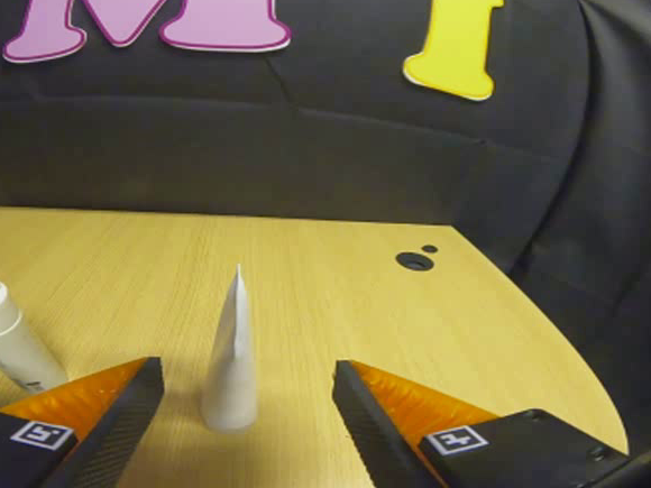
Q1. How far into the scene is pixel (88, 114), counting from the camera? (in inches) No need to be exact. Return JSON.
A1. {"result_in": 14}

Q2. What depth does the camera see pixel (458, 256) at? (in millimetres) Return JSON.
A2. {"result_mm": 532}

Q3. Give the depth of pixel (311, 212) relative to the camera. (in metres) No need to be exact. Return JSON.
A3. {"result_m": 0.57}

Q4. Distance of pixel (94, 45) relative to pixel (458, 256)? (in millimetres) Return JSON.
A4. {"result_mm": 649}

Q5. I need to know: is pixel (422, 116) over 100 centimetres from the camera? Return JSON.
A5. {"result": false}

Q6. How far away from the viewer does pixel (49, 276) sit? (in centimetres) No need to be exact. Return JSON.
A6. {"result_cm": 27}

